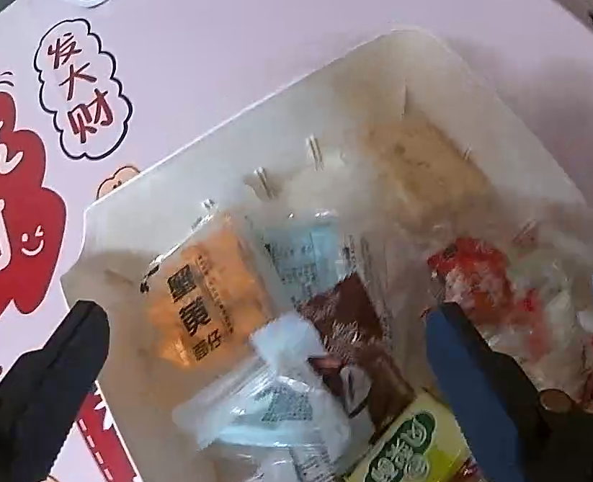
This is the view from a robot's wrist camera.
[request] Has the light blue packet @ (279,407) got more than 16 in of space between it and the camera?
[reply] no
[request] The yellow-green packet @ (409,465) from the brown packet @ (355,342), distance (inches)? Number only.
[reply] 2.5
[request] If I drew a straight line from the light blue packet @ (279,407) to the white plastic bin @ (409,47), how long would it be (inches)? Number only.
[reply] 8.2
